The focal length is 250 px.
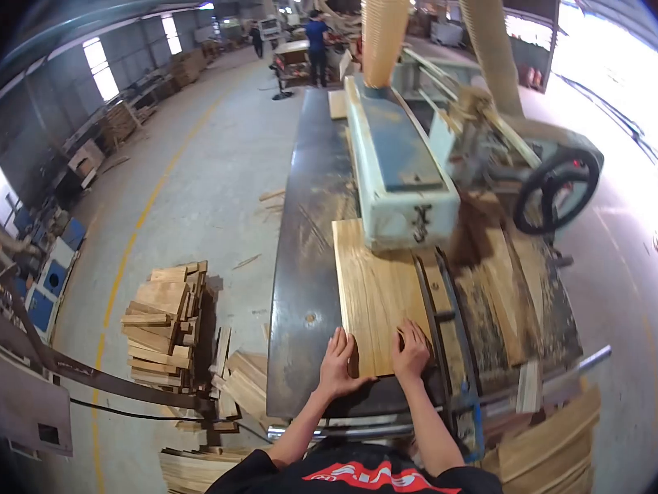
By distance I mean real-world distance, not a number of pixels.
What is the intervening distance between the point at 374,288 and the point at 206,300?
135.3 cm

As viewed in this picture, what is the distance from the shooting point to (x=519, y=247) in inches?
27.48

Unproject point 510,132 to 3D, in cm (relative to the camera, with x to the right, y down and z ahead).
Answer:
(37.7, -24.4, 38.9)

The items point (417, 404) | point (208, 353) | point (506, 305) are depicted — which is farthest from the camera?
point (208, 353)

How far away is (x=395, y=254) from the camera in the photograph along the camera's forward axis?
741 millimetres

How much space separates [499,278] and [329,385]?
22.50 inches

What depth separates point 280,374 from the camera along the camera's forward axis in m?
0.590

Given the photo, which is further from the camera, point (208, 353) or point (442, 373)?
point (208, 353)

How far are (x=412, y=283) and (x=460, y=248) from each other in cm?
23.3

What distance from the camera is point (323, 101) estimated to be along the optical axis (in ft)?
4.855

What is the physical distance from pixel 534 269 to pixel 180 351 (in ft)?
5.353

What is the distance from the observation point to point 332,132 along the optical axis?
1238mm

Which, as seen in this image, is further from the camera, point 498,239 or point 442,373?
point 498,239

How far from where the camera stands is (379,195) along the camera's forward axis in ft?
1.987

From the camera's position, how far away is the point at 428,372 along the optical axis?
54.3 centimetres

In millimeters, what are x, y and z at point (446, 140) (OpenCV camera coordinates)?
(312, -287, 584)

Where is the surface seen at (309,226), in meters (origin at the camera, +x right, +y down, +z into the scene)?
(-0.067, -0.072, 0.868)

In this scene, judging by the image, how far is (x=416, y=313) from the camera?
62.5 cm

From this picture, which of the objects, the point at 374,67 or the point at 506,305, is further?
the point at 374,67

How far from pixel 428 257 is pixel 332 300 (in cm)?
31.4

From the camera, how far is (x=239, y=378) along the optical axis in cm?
125.9

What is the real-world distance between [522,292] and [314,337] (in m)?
0.624

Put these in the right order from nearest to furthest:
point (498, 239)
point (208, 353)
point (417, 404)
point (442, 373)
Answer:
point (417, 404), point (442, 373), point (498, 239), point (208, 353)
